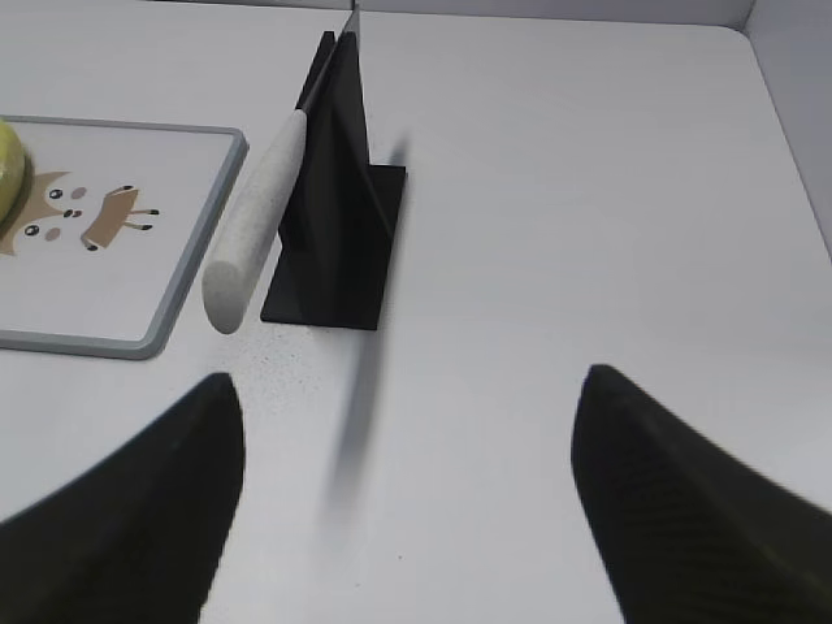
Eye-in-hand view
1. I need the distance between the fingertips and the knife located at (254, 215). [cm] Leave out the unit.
18.3
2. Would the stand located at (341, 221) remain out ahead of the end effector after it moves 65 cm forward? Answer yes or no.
No.
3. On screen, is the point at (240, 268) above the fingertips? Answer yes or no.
Yes.
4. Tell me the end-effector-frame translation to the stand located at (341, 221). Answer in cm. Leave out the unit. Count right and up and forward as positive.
[-4.2, -6.0, 30.2]
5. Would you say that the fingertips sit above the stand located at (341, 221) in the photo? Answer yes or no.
No.
